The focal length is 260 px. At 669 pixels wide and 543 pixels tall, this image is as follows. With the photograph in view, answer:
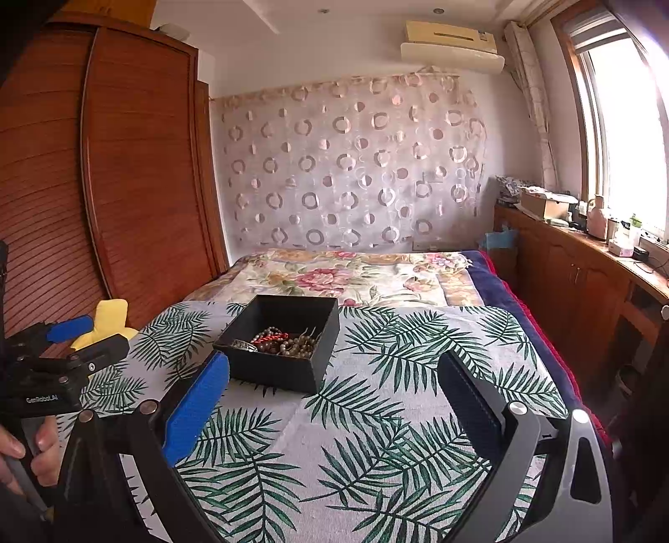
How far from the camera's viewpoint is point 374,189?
1989 millimetres

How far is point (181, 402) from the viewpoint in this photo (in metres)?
0.067

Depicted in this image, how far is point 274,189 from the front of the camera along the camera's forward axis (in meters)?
2.100

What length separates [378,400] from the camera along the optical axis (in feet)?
0.838

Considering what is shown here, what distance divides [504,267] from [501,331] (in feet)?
5.140

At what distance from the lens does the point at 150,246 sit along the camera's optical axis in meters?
0.920

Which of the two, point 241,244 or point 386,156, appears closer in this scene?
point 386,156

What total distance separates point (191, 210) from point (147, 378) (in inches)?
45.18

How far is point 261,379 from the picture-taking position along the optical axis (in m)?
0.280

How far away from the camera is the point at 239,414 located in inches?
9.67

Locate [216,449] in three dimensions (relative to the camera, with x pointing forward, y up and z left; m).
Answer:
(0.200, -0.170, 0.118)

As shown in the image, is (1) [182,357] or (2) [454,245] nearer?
(1) [182,357]

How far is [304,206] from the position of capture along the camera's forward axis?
6.996 ft

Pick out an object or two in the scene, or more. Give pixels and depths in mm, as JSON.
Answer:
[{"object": "box", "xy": [276, 372], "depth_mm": 266}]

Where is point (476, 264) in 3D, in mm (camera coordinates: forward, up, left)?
(1226, 92, -767)

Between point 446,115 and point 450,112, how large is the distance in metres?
0.053

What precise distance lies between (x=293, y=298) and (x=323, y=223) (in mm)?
1873

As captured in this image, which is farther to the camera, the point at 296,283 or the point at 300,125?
the point at 300,125
